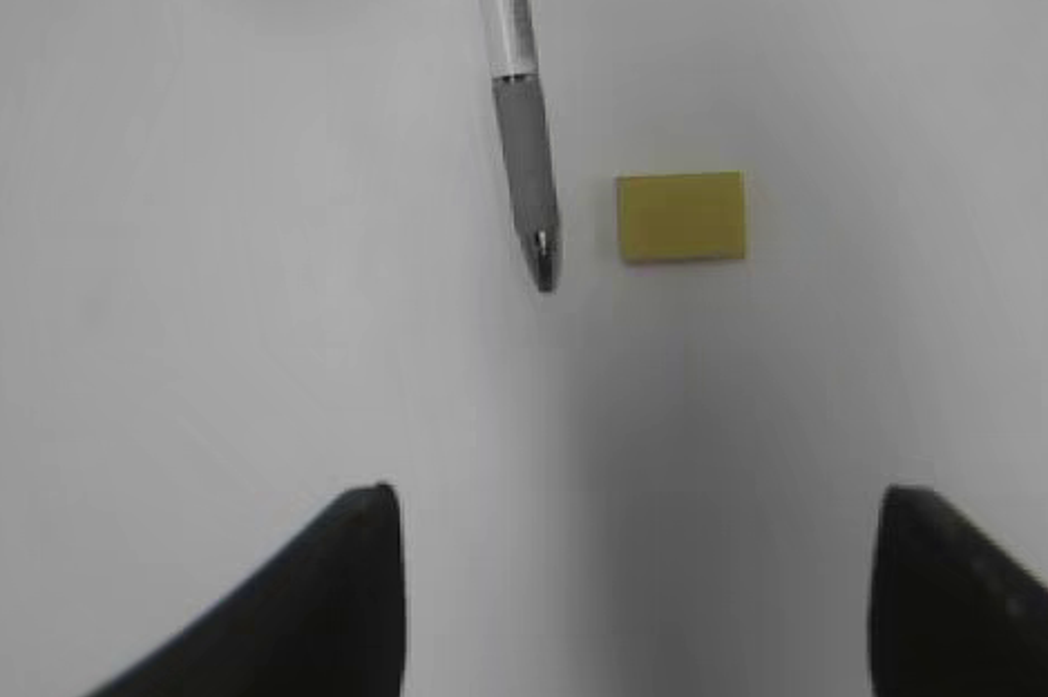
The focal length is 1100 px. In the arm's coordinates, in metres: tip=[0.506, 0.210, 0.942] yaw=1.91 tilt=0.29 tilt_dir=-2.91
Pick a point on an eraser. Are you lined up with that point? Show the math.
Eraser: at (680, 215)
Where the gripper would land: (603, 342)
Offset right in the picture ≈ 0.019 m
Offset up in the picture ≈ 0.034 m
Picture right, in the arm's axes = (cos(yaw), sin(yaw)) = (cos(1.91), sin(1.91)) = (-0.333, 0.943)
Picture up, in the arm's axes = (-sin(yaw), cos(yaw)) = (-0.943, -0.333)
Move = offset right * picture right + offset up * picture up = 0.019 * (-0.333, 0.943) + 0.034 * (-0.943, -0.333) = (-0.038, 0.007) m
Target = tip + move = (0.506, 0.210) + (-0.038, 0.007) = (0.468, 0.217) m
Distance to move = sqrt((-0.038)^2 + 0.007^2) = 0.039 m
Lined up (within 0.02 m)? 0.039 >= 0.02, so no
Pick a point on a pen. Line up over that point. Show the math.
Pen: at (506, 25)
Where the gripper would land: (603, 342)
Offset right in the picture ≈ -0.025 m
Offset up in the picture ≈ 0.080 m
Picture right, in the arm's axes = (cos(yaw), sin(yaw)) = (cos(1.91), sin(1.91)) = (-0.333, 0.943)
Picture up, in the arm's axes = (-sin(yaw), cos(yaw)) = (-0.943, -0.333)
Move = offset right * picture right + offset up * picture up = -0.025 * (-0.333, 0.943) + 0.080 * (-0.943, -0.333) = (-0.067, -0.050) m
Target = tip + move = (0.506, 0.210) + (-0.067, -0.050) = (0.439, 0.160) m
Distance to move = sqrt((-0.067)^2 + (-0.050)^2) = 0.084 m
Lined up before the move (within 0.02 m)? 0.084 >= 0.02, so no
